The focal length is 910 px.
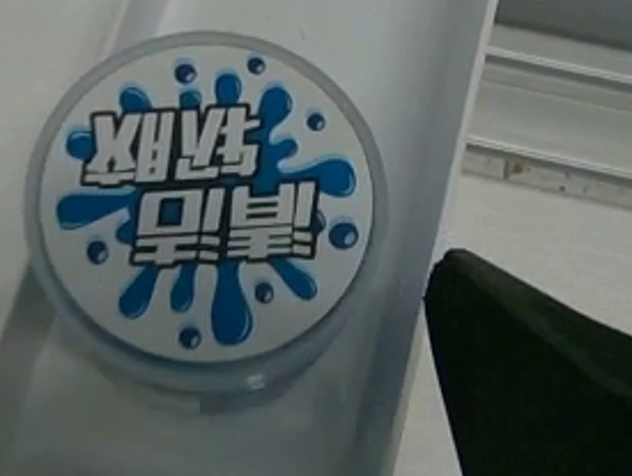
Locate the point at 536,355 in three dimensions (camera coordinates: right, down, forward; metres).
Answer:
(0.025, 0.013, 0.112)

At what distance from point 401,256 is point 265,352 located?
6.9 centimetres

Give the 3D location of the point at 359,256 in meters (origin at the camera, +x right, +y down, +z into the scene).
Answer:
(0.007, 0.003, 0.156)

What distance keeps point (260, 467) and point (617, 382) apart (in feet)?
0.423

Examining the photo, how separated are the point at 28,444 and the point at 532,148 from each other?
0.150 metres

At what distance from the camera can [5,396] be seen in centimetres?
20.7

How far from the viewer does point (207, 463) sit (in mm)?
212

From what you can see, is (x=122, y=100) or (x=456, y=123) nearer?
(x=122, y=100)

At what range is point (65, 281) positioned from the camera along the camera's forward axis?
150 millimetres

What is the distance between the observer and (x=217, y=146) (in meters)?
0.159

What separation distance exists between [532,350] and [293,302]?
49mm

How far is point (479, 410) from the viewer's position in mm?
133

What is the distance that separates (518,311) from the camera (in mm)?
121

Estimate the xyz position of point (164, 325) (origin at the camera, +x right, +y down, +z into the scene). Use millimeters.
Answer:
(-25, 14, 150)

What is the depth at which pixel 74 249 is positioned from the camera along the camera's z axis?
5.96 inches

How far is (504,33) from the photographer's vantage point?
268 mm

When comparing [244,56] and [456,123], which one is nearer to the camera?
[244,56]

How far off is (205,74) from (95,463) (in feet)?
0.323

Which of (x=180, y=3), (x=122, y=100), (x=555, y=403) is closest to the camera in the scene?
(x=555, y=403)

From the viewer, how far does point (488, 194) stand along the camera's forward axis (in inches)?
9.47

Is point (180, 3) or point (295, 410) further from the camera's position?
point (180, 3)

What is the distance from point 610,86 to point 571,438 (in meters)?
0.181

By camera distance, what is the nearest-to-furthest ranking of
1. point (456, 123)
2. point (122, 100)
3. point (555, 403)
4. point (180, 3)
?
point (555, 403) < point (122, 100) < point (456, 123) < point (180, 3)
